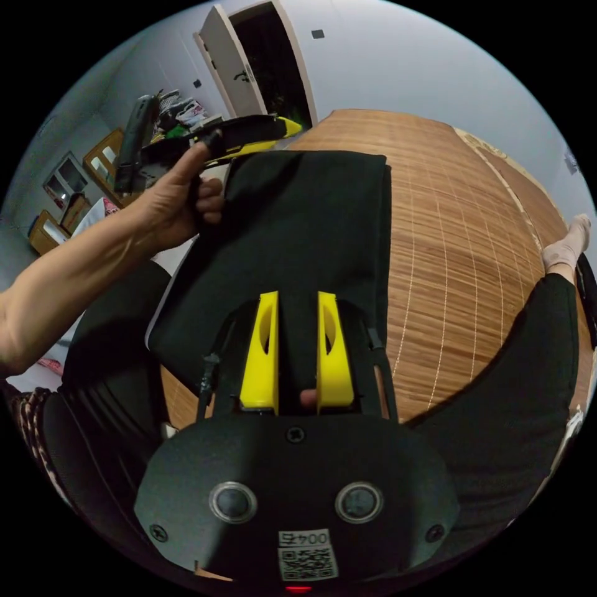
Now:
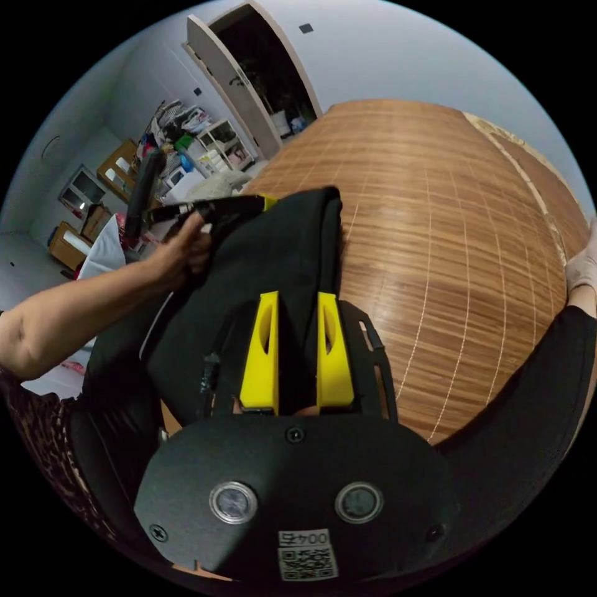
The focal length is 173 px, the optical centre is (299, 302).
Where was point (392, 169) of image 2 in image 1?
[402, 169]
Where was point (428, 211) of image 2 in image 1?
[434, 201]
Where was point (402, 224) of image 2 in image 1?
[418, 208]
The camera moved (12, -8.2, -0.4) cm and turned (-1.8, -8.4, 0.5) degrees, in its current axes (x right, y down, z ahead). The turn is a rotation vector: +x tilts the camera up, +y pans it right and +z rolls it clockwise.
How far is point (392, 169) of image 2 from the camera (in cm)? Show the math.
Same point in image 1: (402, 169)
Lens distortion: too large to triangulate
Depth by eye: about 30.6 cm
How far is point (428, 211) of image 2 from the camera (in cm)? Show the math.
Same point in image 1: (434, 201)
Lens distortion: too large to triangulate
Depth by eye: about 24.0 cm
